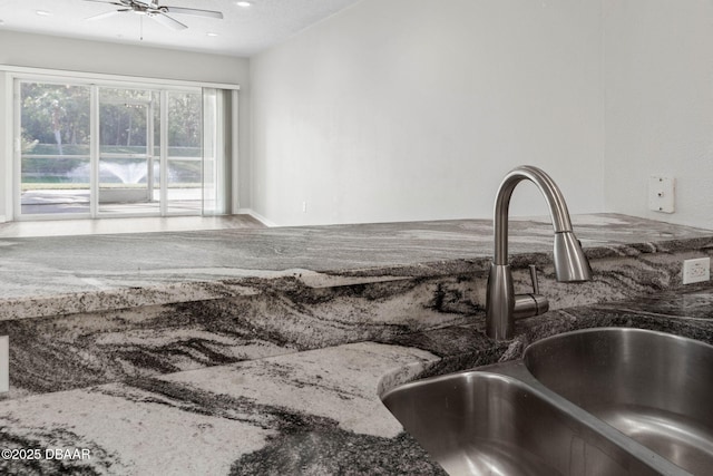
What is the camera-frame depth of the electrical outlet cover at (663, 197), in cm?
160.6
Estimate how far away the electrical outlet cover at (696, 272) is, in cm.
133.7
